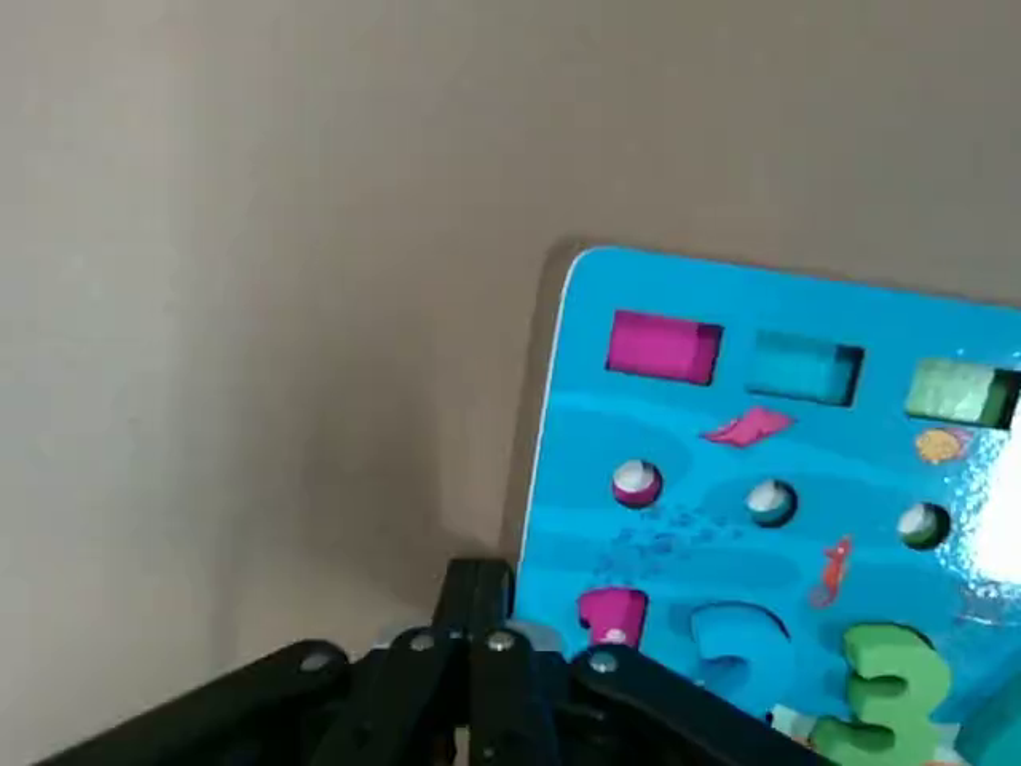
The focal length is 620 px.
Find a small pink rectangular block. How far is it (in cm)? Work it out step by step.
Location: (658, 347)
Endpoints: (612, 339), (717, 356)
Size in the image = sqrt((717 - 612)^2 + (356 - 339)^2) = 106 px
True size: about 2.4 cm
Distance from the camera = focal length * true size / size in the image = 620 * 2.4 / 106 = 14.0 cm
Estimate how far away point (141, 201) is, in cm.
14.0
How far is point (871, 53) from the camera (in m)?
0.13
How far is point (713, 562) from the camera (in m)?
0.14
